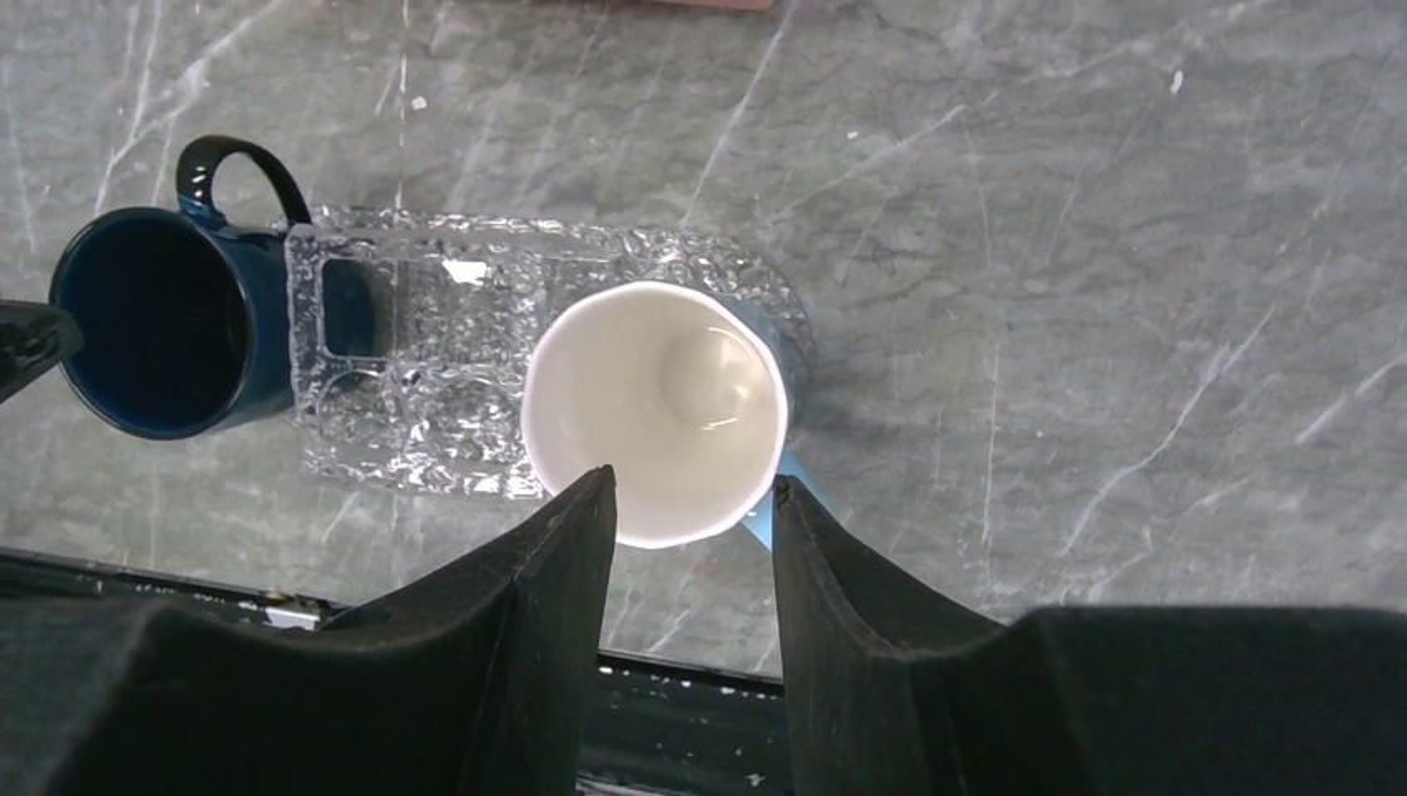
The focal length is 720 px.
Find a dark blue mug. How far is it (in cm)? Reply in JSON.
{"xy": [168, 286], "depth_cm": 31.5}
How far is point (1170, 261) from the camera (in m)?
0.296
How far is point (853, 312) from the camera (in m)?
0.318
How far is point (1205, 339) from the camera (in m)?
0.297
